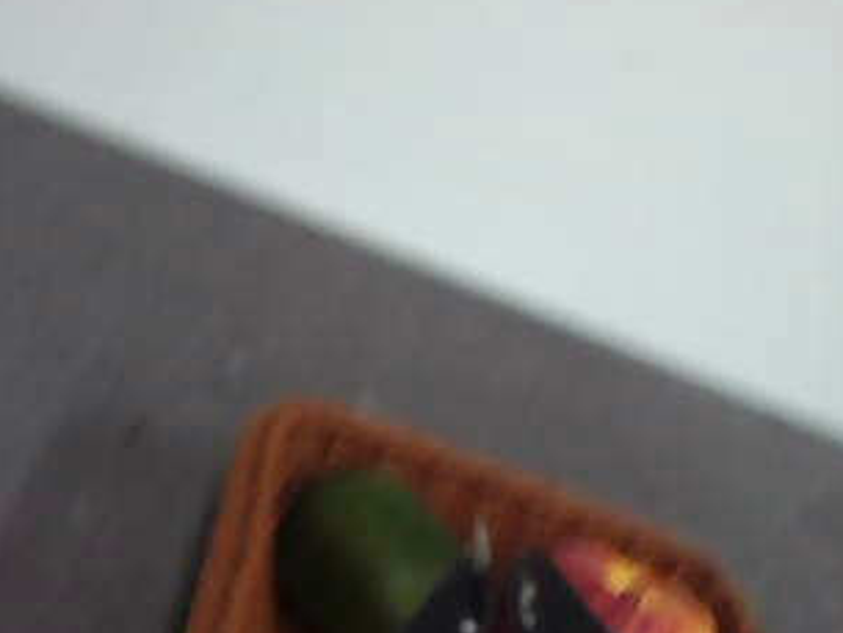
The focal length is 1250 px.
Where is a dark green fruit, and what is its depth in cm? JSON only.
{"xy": [366, 562], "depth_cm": 39.7}
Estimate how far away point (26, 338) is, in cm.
52.0
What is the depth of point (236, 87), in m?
0.721
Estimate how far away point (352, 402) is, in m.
0.593
